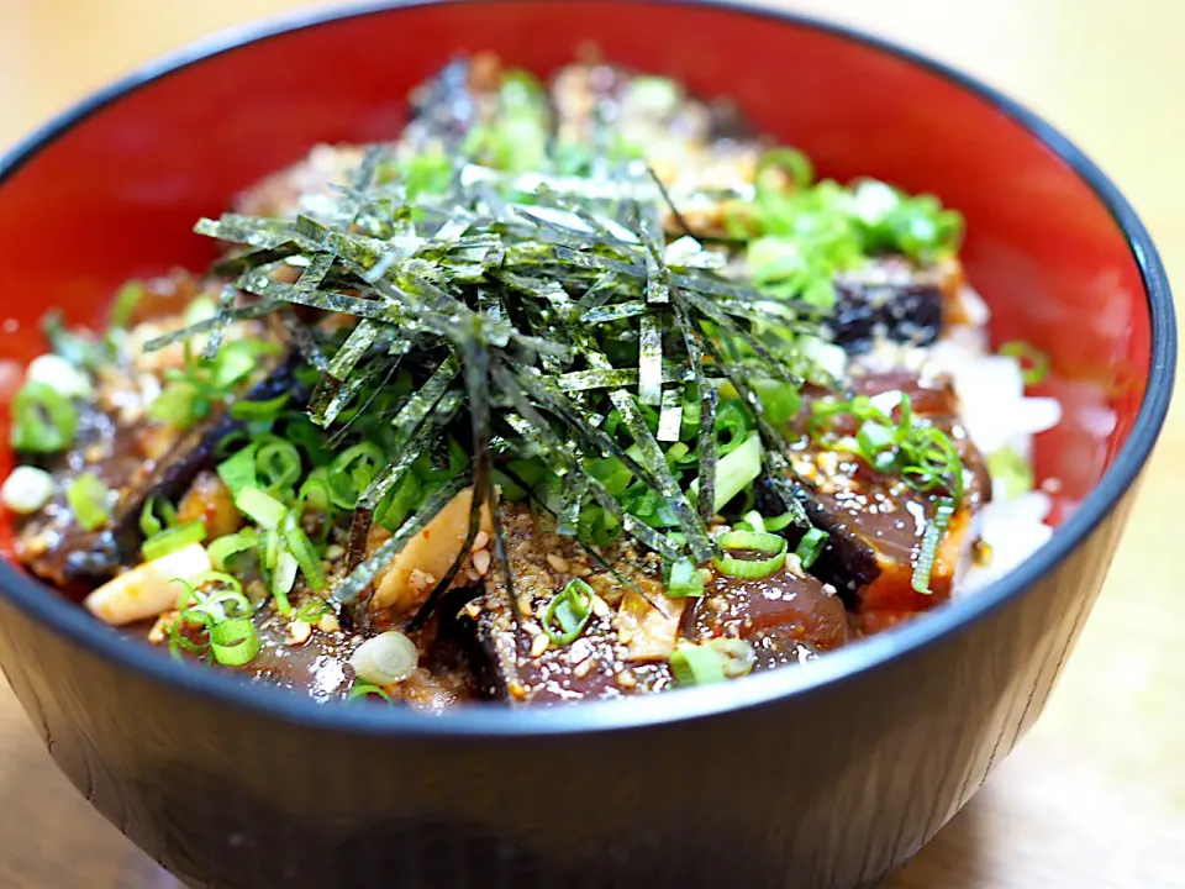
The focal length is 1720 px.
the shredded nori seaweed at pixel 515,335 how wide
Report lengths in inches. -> 2.5 inches
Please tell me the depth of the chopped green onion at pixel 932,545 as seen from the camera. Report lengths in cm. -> 18.8 centimetres
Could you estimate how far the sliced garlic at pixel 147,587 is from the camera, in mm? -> 192 millimetres
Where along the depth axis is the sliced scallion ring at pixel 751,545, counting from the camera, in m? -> 0.182 metres
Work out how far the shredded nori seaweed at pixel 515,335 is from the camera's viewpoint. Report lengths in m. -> 0.175 metres
